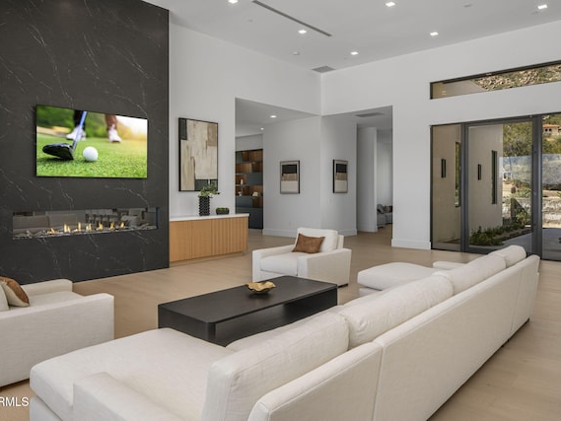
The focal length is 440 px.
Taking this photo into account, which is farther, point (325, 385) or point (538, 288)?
point (538, 288)

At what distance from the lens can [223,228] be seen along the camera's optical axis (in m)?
7.80

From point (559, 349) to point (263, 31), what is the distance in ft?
21.6

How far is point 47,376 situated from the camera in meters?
1.96

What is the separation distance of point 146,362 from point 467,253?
780cm

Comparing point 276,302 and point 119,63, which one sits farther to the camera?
point 119,63

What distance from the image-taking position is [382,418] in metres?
1.79

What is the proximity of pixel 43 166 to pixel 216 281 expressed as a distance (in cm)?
264

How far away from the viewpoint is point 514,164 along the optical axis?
8089 millimetres

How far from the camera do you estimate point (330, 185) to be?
11.1 m

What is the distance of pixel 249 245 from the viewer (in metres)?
9.79

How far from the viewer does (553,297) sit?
16.6ft

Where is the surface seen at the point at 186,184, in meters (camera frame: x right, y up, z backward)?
(-1.62, 0.44, -7.57)

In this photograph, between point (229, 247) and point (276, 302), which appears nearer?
point (276, 302)

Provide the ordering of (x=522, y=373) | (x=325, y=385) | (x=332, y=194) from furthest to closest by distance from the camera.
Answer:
1. (x=332, y=194)
2. (x=522, y=373)
3. (x=325, y=385)

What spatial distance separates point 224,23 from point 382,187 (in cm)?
994

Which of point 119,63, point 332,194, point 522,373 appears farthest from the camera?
point 332,194

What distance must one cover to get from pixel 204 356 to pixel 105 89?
16.4ft

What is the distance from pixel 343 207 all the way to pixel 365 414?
10110 millimetres

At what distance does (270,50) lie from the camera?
894cm

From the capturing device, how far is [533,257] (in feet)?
12.5

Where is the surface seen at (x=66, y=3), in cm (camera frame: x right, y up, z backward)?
(-278, 269, -565)

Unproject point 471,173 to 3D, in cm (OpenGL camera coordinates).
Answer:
(375, 74, -868)
